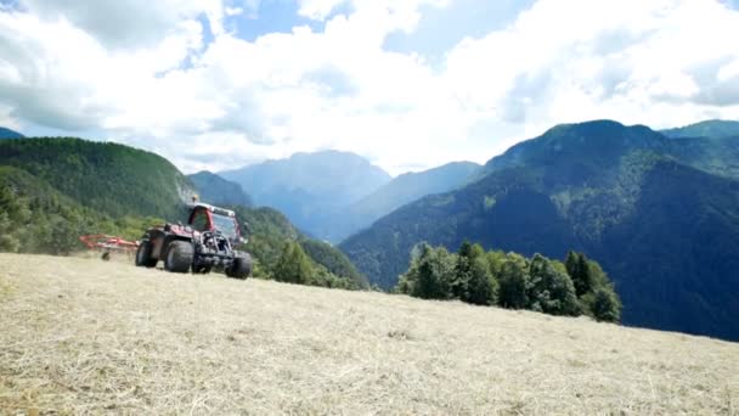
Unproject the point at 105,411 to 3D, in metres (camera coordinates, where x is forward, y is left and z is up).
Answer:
(3.02, 2.02, -1.56)

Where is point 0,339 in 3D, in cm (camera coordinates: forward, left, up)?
(409, 381, -136)

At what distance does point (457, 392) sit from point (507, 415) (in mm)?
576

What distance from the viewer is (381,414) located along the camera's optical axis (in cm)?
352

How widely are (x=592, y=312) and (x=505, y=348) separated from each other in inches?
1812

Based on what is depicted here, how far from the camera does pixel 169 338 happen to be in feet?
15.8

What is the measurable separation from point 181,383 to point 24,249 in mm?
62886

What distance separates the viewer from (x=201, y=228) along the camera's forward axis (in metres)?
17.2

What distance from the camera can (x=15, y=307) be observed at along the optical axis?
212 inches

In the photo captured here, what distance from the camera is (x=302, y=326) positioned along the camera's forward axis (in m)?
6.62

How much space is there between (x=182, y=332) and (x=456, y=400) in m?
3.57

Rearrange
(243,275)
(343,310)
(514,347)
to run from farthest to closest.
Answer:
1. (243,275)
2. (343,310)
3. (514,347)

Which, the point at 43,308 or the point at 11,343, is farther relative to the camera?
the point at 43,308

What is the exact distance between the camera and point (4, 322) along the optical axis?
4.66 m

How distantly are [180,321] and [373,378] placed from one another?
10.4 ft

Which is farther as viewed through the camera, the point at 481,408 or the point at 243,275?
the point at 243,275

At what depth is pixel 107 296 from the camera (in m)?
7.08

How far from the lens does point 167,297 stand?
7.82 m

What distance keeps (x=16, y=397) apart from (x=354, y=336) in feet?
13.8

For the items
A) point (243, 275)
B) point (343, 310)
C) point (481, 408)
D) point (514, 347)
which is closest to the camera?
point (481, 408)

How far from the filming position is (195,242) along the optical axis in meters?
15.1

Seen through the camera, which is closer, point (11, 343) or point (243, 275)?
point (11, 343)

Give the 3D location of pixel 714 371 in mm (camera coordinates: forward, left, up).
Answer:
(6555, -5716, -2712)
